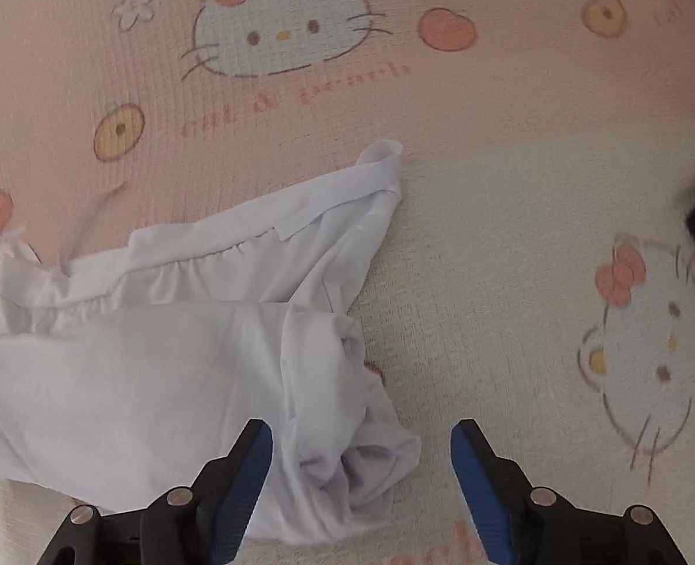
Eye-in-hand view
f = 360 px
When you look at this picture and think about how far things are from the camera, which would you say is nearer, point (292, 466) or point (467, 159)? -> point (292, 466)
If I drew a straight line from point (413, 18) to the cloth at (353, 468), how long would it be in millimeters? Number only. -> 365
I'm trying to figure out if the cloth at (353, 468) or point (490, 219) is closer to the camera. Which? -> cloth at (353, 468)
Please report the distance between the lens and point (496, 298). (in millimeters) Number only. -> 201
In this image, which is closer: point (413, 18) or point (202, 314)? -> point (202, 314)
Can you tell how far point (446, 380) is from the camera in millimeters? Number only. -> 184
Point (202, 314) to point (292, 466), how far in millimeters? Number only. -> 87
